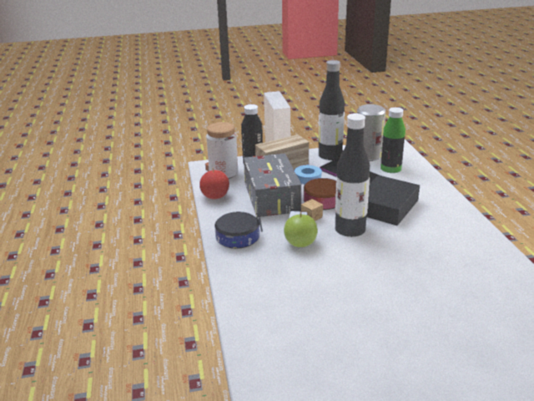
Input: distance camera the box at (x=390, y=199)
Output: 1137 millimeters
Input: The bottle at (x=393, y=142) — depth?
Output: 1281 millimeters
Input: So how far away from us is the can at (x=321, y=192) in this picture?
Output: 1175 millimeters
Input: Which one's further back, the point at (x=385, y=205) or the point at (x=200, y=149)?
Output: the point at (x=200, y=149)
